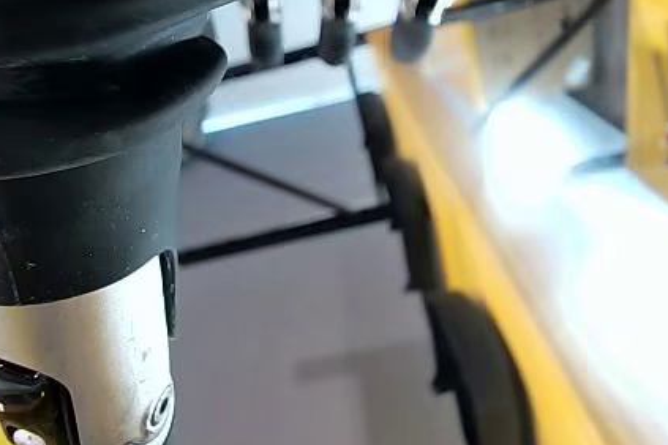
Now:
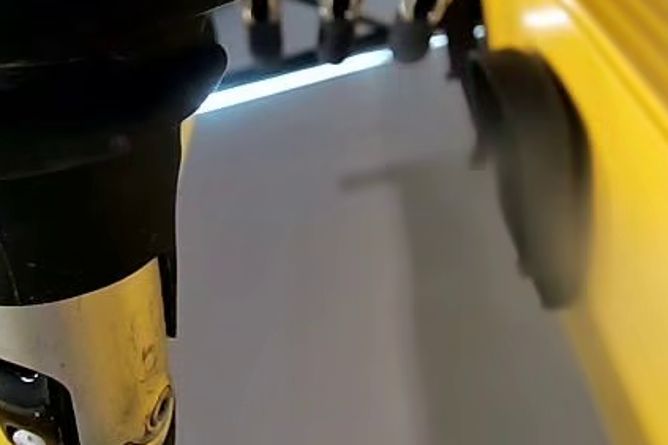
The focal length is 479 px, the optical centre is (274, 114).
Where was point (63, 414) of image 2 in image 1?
on the gripper
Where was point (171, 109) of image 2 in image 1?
on the gripper
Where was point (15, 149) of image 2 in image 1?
on the gripper
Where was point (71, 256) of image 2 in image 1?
on the gripper
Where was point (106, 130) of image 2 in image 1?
on the gripper
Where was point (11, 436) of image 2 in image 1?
on the gripper
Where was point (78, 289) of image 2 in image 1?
on the gripper
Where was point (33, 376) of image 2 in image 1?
on the gripper
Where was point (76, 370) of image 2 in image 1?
on the gripper
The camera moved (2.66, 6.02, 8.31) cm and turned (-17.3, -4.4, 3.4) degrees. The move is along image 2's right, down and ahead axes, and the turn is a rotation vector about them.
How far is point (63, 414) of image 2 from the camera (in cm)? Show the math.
In image 1: it moves with the camera, so can't triangulate
Depth by eye ≈ 8.6 cm
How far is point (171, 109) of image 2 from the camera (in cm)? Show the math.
In image 1: it moves with the camera, so can't triangulate
Depth by eye ≈ 6.7 cm
